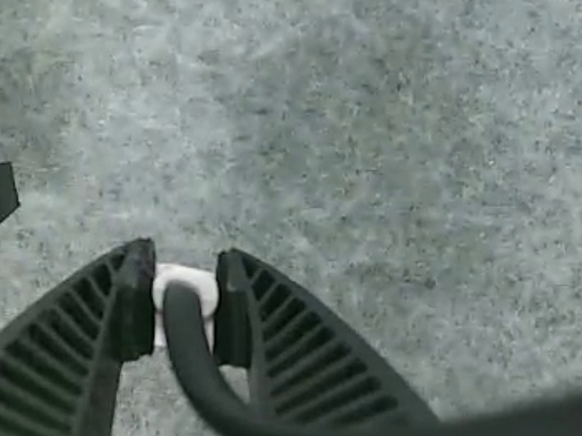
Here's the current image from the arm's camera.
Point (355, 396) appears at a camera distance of 0.099 m.
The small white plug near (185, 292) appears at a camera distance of 0.125 m.
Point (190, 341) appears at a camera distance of 0.114 m.
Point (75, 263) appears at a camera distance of 0.202 m.
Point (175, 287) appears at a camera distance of 0.126 m.
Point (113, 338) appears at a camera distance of 0.112 m.
